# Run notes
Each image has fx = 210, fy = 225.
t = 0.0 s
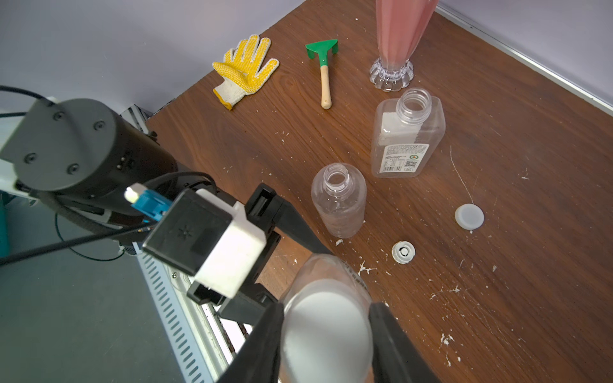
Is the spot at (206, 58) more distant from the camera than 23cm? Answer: yes
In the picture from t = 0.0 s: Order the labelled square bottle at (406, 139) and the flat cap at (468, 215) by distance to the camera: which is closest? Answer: the labelled square bottle
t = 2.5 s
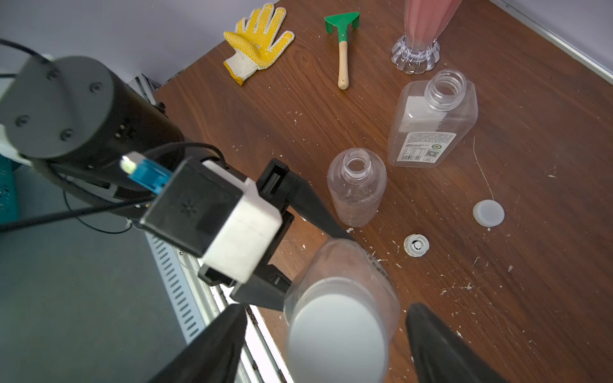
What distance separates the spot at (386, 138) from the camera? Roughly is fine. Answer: 41cm
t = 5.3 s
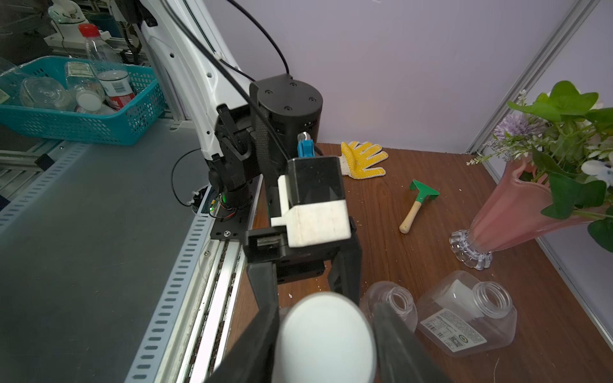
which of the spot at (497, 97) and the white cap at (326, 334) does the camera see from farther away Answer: the spot at (497, 97)
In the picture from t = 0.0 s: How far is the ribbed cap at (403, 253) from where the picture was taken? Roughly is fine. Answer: 35cm
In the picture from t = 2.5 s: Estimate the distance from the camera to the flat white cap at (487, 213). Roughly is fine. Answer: 35cm
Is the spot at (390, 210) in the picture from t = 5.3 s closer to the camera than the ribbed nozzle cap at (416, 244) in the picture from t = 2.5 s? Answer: no
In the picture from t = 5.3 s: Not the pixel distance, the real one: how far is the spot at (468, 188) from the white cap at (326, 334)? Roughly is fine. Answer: 74cm
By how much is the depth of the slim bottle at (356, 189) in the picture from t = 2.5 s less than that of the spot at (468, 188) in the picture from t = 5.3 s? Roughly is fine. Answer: 41cm
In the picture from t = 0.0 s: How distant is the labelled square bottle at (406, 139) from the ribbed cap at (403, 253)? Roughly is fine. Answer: 17cm
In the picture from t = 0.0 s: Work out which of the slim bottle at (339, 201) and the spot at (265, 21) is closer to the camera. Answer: the slim bottle at (339, 201)
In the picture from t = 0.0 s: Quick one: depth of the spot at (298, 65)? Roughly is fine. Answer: 53cm
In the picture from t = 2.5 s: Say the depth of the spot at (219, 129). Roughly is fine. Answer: 46cm
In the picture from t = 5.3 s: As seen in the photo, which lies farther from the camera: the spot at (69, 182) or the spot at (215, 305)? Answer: the spot at (69, 182)
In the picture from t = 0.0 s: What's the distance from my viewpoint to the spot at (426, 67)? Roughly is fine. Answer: 48cm
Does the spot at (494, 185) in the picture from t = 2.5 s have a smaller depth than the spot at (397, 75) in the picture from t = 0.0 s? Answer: yes
